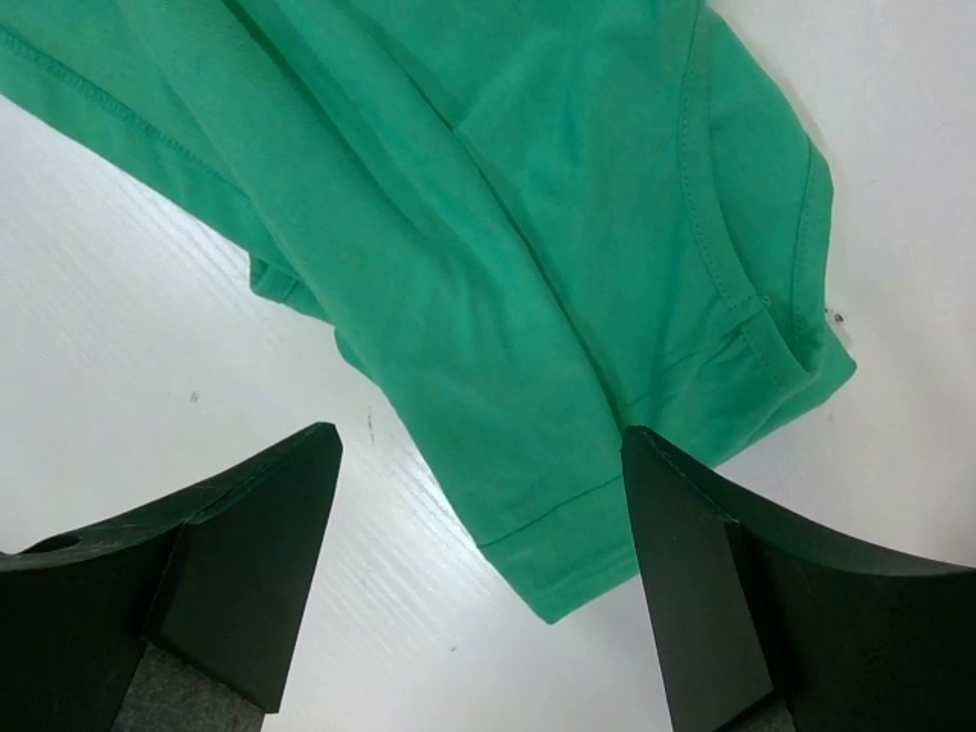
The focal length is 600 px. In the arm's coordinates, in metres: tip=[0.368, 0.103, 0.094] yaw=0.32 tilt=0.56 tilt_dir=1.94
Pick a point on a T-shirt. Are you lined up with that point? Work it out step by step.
T-shirt: pixel (551, 209)
Spot straight below the gripper: (489, 373)
Error right in the picture ~ 0.020 m
Error up in the picture ~ 0.051 m
Picture right, in the arm's axes = (cos(yaw), sin(yaw)) = (cos(0.32), sin(0.32)) = (0.949, 0.315)
Picture up, in the arm's axes = (-sin(yaw), cos(yaw)) = (-0.315, 0.949)
Move = error right * picture right + error up * picture up = 0.020 * (0.949, 0.315) + 0.051 * (-0.315, 0.949) = (0.003, 0.055) m
New position = tip + move = (0.368, 0.103) + (0.003, 0.055) = (0.371, 0.158) m
Distance to move = sqrt(0.003**2 + 0.055**2) = 0.055 m
Lined up (within 0.02 m)? 0.055 >= 0.02, so no
